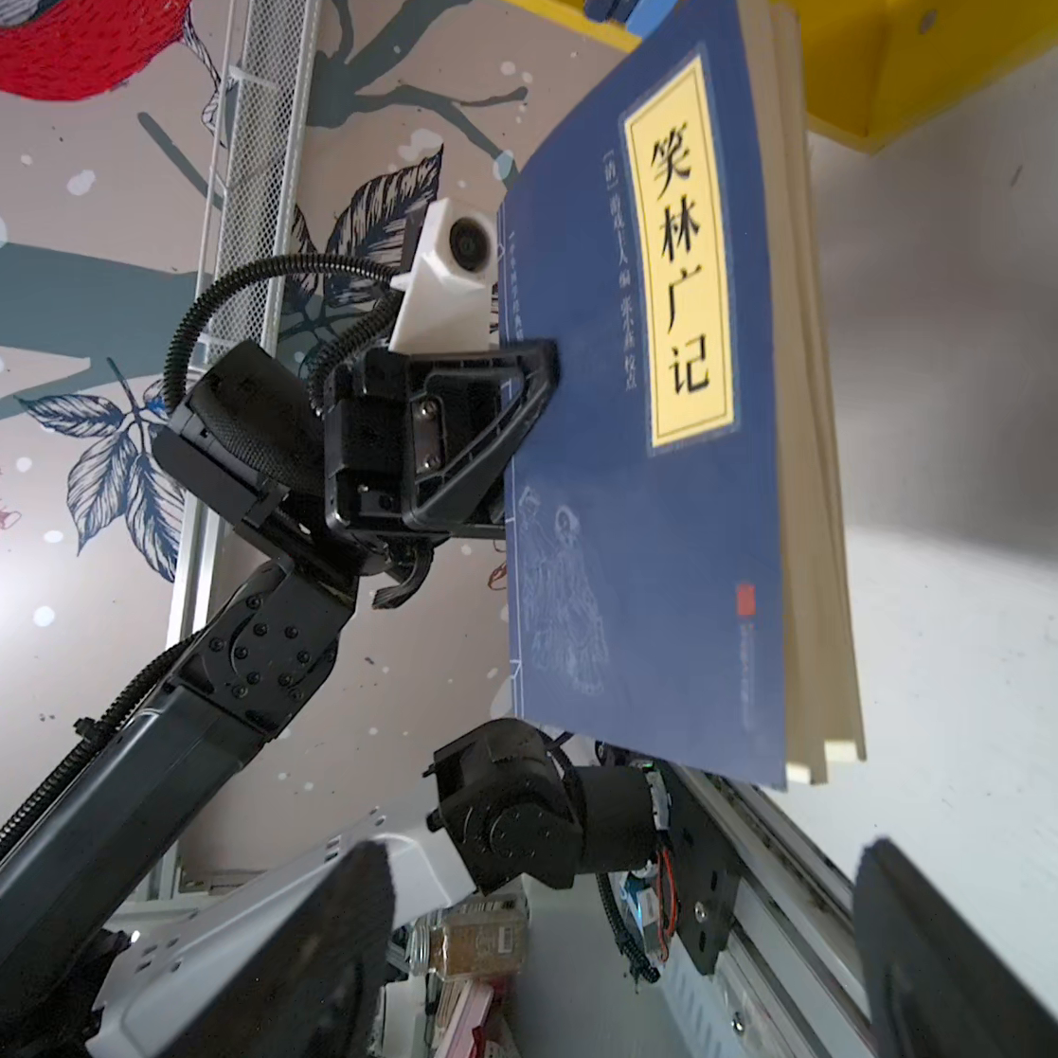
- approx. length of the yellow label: 0.09 m
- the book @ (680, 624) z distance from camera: 0.17 m
